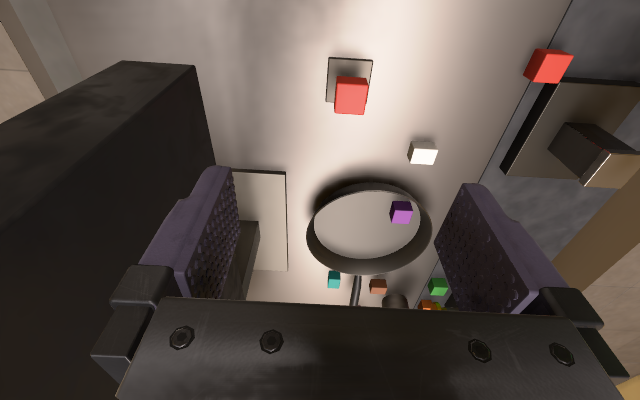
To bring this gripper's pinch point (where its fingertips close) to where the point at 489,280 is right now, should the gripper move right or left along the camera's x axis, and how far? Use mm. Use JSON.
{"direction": "right", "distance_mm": 48}

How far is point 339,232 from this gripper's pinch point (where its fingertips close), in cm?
47.4

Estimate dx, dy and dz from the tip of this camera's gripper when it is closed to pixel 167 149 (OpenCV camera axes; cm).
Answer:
(-11.5, -3.8, 6.7)

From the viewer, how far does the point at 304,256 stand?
26.04 inches

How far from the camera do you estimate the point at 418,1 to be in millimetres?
345

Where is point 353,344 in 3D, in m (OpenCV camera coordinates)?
(0.007, 0.030, 0.059)

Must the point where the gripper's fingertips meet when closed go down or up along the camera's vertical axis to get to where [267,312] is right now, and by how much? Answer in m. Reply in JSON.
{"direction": "down", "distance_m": 0.021}

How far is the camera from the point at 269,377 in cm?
5.4

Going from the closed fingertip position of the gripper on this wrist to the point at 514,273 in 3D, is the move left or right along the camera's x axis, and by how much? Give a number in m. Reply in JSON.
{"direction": "right", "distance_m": 0.048}

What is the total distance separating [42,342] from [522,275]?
0.567ft

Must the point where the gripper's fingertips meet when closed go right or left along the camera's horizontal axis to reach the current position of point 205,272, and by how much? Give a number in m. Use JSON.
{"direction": "left", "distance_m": 0.048}

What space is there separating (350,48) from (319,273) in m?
0.498

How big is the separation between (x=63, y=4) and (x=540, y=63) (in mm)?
592

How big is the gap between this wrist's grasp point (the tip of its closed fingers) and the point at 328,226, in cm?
46.1

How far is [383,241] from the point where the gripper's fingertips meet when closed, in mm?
507

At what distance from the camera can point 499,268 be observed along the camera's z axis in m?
0.093

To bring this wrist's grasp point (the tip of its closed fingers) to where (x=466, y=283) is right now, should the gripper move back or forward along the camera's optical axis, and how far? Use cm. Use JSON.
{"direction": "back", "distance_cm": 1.8}

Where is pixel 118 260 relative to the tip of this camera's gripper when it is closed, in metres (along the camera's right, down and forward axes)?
(-0.118, 0.029, 0.023)

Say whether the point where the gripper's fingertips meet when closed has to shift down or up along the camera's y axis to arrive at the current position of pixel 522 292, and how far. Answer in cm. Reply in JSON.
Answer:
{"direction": "down", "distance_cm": 2.3}

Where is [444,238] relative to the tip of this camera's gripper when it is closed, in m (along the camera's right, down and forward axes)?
(0.046, 0.014, 0.001)
